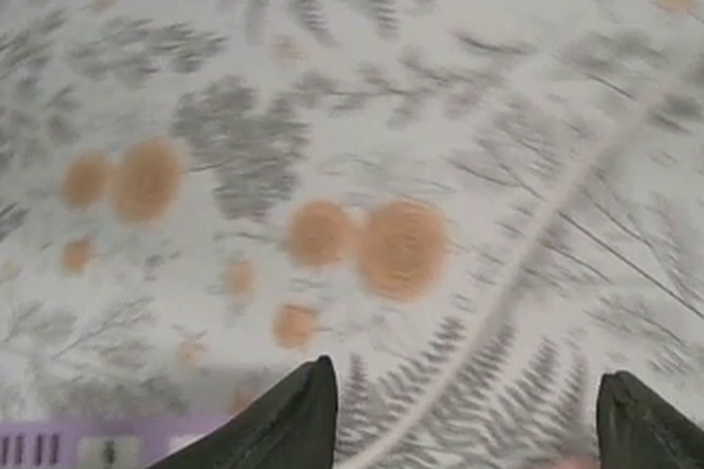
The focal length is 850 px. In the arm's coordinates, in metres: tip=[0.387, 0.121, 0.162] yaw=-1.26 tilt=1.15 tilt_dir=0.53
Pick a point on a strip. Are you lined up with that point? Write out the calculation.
Strip: pixel (74, 452)
Spot straight below the gripper: (665, 430)
Offset right in the picture ≈ -0.239 m
Offset up in the picture ≈ -0.007 m
Picture right, in the arm's axes = (cos(yaw), sin(yaw)) = (cos(-1.26), sin(-1.26)) = (0.306, -0.952)
Picture up, in the arm's axes = (-sin(yaw), cos(yaw)) = (0.952, 0.306)
Move = offset right * picture right + offset up * picture up = -0.239 * (0.306, -0.952) + (-0.007) * (0.952, 0.306) = (-0.080, 0.225) m
New position = tip + move = (0.387, 0.121) + (-0.080, 0.225) = (0.307, 0.346) m
Distance to move = sqrt((-0.080)^2 + 0.225^2) = 0.239 m
Lined up (within 0.02 m)? 0.239 >= 0.02, so no
